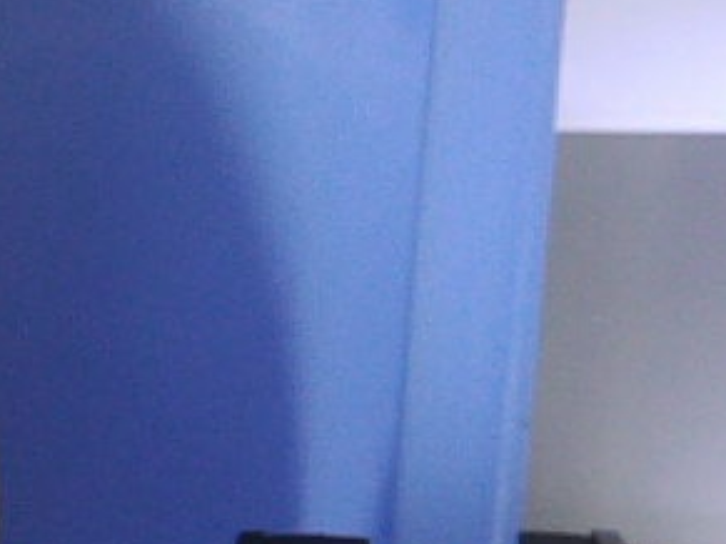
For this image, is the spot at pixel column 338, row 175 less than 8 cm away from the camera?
No

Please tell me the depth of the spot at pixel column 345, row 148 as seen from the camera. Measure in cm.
About 16.2 cm

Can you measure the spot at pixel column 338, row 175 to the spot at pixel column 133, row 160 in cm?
About 3.5 cm

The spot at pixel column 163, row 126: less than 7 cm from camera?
No

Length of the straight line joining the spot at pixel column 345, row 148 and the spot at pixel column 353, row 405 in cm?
About 3.4 cm

